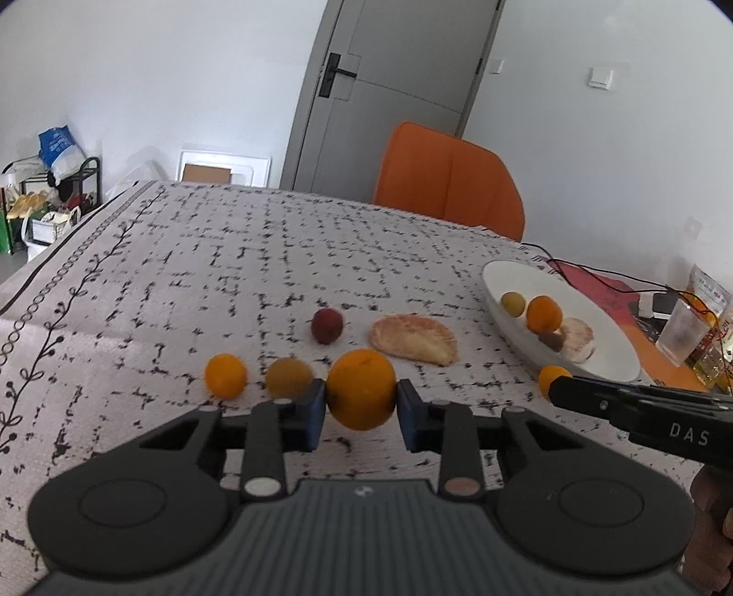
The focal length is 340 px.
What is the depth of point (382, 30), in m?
1.266
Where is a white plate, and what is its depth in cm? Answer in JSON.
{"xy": [614, 361], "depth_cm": 29.8}
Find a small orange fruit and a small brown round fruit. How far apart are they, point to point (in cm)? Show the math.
Small orange fruit: pixel (362, 381), depth ≈ 14.2 cm
Small brown round fruit: pixel (326, 325), depth ≈ 23.1 cm
Difference across the image ≈ 3.1 cm
Depth difference = 23.1 − 14.2 = 8.9 cm
Total distance = √(difference across the image² + depth difference²) = √(3.1² + 8.9²) = 9.4 cm
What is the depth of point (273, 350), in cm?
21.9
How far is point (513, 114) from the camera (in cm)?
128.6
